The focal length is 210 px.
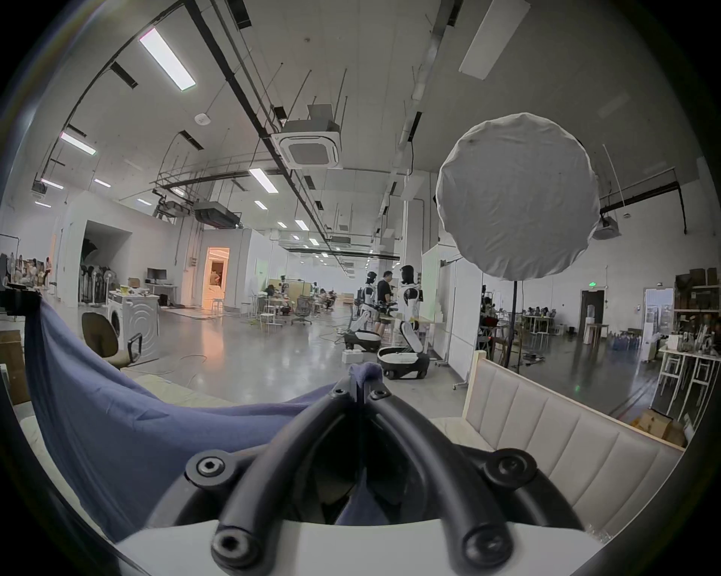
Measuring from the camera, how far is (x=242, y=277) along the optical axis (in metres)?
6.50

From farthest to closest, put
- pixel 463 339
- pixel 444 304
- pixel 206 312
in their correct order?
pixel 206 312, pixel 444 304, pixel 463 339

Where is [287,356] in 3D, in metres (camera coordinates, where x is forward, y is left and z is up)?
(3.337, 1.235, -1.156)

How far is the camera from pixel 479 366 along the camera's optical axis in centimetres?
92.8

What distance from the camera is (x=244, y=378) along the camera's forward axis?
2231 millimetres

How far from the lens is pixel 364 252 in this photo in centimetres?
803.9

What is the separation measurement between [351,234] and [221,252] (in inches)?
197.62

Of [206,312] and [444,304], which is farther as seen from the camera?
[206,312]

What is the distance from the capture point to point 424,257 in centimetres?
451.1

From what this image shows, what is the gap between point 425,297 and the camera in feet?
13.03

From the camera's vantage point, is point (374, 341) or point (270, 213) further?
point (270, 213)

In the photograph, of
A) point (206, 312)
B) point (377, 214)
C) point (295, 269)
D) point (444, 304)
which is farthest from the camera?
point (377, 214)

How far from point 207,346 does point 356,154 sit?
20.010 feet

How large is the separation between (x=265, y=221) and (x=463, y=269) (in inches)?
278.71

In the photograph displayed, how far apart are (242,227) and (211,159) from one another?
9.072 ft

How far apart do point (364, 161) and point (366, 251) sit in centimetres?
347.4

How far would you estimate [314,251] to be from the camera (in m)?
7.52

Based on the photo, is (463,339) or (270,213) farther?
(270,213)

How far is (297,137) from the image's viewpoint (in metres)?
2.52

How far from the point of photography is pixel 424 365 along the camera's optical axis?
268.6 cm

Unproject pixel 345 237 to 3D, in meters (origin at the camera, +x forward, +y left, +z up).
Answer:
(8.150, 0.594, 1.961)

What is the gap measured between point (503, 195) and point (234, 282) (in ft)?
24.80

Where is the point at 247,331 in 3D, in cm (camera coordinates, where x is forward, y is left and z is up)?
(460.4, 272.2, -104.7)
